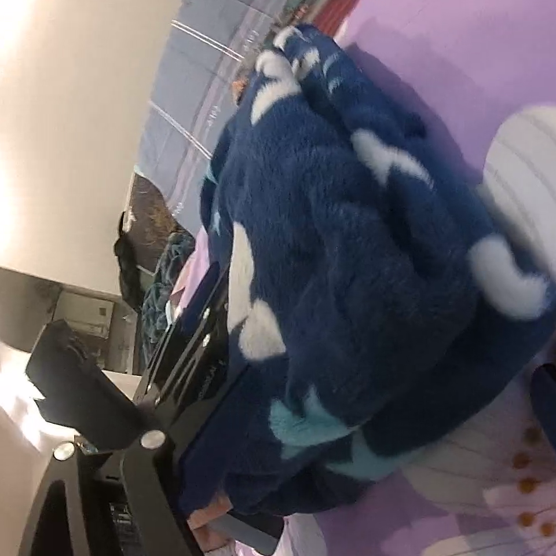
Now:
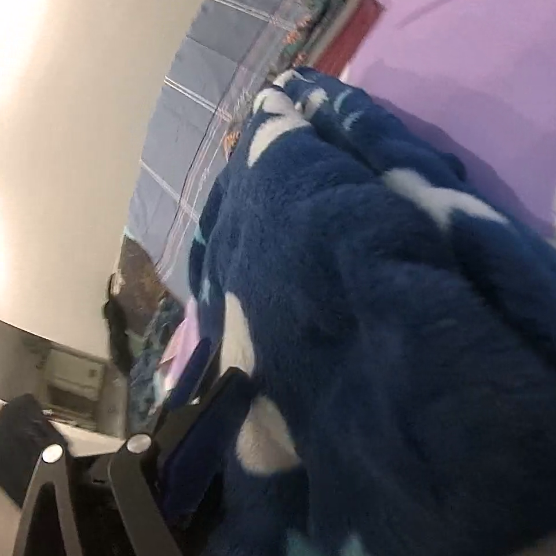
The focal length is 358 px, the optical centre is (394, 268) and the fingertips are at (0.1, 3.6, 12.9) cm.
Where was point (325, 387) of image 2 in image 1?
[303, 288]
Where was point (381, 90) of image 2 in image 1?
[371, 47]
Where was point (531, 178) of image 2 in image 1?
[473, 136]
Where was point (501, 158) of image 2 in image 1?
[453, 118]
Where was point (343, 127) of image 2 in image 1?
[328, 89]
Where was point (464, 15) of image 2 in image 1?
out of view
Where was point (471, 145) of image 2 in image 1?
[433, 105]
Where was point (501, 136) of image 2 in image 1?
[455, 99]
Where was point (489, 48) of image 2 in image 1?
[454, 20]
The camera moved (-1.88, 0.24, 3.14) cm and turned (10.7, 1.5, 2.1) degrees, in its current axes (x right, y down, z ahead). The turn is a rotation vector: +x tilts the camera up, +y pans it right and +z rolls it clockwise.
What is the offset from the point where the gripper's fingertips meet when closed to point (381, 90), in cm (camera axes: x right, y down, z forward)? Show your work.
Match in image 1: (371, 47)
Lens distortion: too large to triangulate
Estimated depth ≈ 21.1 cm
Right of the camera ≈ -0.8 cm
Down from the camera ≈ -11.5 cm
From the fingertips = (right, down, depth) - fingertips = (-0.8, -11.5, 21.1) - (0.1, 3.6, 12.9) = (-0.9, -15.1, 8.2) cm
Between the fingers? no
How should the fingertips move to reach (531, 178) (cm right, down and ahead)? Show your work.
Match in image 1: (473, 136)
Lens distortion: noticeable, but triangulation still works here
Without the rotation = (473, 136) rotated by (-10.7, -1.5, -2.1) degrees = (456, 206)
Shift in x = 456 - 531 = -75 px
Pixels from centre = 456 - 394 = 62 px
Depth = (focal length * move right - pixels from centre * move ahead) / shift = (358 * (-1.88) - 62 * 3.14) / (-75) = (-673.04 - 194.68) / (-75) = -867.72 / (-75) = 11.6 cm
Right of the camera ≈ 4.8 cm
Down from the camera ≈ -3.1 cm
From the fingertips = (right, down, depth) - fingertips = (4.8, -3.1, 11.6) - (0.1, 3.6, 12.9) = (4.7, -6.7, -1.3) cm
Between the fingers? no
